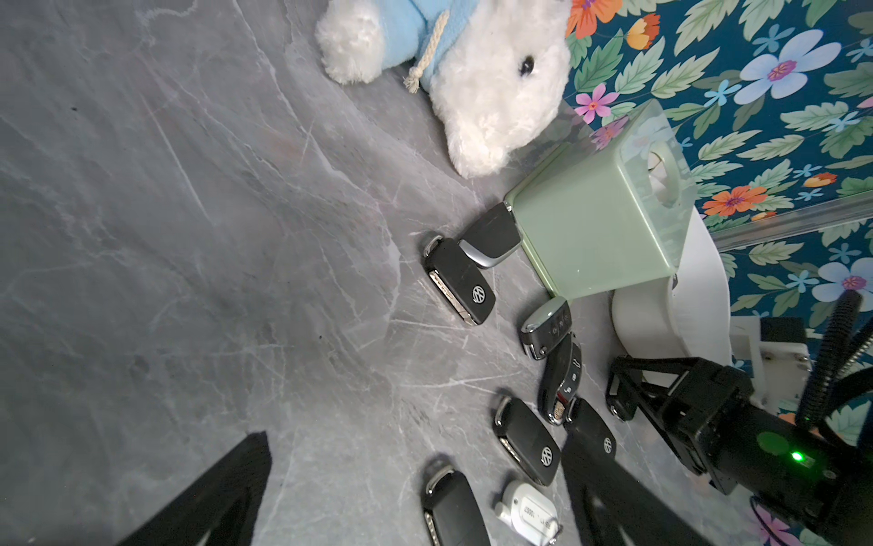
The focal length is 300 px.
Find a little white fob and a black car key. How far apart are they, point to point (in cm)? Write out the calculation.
Little white fob: pixel (525, 510), depth ≈ 21.3 cm
Black car key: pixel (525, 438), depth ≈ 22.4 cm
Offset in the image plane ≈ 4.1 cm
Depth offset = 22.4 − 21.3 = 1.1 cm
Straight-line distance = √(offset in the image plane² + depth offset²) = √(4.1² + 1.1²) = 4.2 cm
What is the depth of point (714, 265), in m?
0.46
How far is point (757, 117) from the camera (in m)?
0.45
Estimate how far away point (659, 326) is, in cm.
31.3
